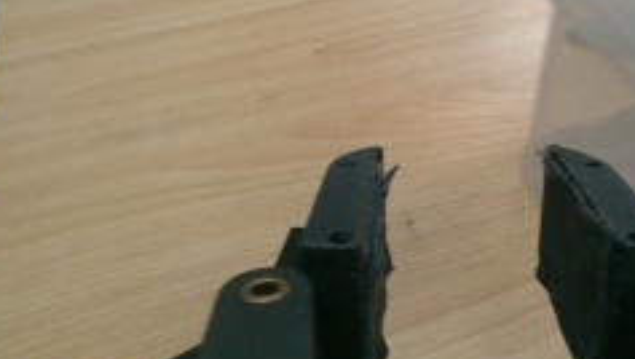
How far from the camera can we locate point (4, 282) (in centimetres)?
23.9

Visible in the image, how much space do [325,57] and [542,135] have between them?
12.9 cm

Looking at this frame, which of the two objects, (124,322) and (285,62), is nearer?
(124,322)

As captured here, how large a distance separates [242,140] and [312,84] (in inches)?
1.87

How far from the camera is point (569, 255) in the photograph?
0.086 metres

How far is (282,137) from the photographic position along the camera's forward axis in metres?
0.273

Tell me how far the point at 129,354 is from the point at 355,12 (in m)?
0.213

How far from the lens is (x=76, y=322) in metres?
0.226

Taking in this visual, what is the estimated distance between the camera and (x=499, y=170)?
0.247 m

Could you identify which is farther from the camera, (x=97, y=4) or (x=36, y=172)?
(x=97, y=4)

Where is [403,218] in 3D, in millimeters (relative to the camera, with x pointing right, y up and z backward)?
(36, -16, -237)

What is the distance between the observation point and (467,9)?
1.061ft

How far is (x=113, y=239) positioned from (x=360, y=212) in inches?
7.34

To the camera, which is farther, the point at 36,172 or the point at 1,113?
the point at 1,113

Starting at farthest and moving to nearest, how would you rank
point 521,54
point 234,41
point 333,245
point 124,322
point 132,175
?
point 234,41, point 521,54, point 132,175, point 124,322, point 333,245

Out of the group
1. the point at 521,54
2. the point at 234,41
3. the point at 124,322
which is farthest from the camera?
the point at 234,41

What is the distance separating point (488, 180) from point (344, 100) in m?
0.083

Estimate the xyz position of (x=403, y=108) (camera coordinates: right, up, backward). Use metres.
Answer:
(0.042, 0.034, -0.277)

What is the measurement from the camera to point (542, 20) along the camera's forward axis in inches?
12.28

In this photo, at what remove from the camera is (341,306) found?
0.077 metres

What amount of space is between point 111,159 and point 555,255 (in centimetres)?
22.5

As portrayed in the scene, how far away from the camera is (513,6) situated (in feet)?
1.054

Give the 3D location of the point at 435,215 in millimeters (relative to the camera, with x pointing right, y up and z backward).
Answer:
(49, -15, -237)
